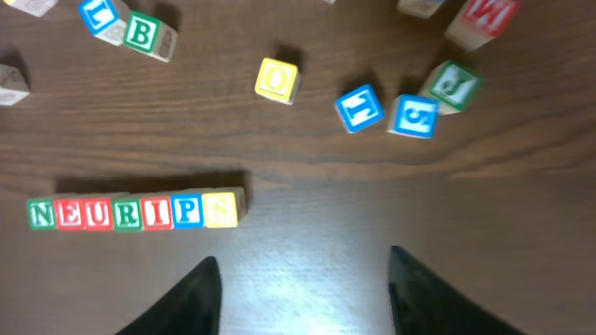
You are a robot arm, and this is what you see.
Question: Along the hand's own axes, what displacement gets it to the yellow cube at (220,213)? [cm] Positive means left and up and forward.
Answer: +6.7, -7.8, +15.3

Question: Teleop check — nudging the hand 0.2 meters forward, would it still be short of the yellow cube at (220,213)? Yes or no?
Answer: no

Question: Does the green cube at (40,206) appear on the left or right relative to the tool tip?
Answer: left

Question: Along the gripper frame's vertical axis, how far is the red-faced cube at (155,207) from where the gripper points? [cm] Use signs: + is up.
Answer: -7.8

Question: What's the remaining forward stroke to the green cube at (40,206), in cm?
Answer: 17.4

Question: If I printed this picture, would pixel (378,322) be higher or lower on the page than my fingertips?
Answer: lower

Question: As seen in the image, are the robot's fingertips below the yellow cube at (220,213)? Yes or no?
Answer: yes

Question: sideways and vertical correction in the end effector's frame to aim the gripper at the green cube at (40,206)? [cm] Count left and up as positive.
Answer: +24.8, -8.5

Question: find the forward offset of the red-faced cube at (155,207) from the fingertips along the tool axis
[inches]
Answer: 6.4

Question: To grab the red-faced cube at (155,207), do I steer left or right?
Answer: left

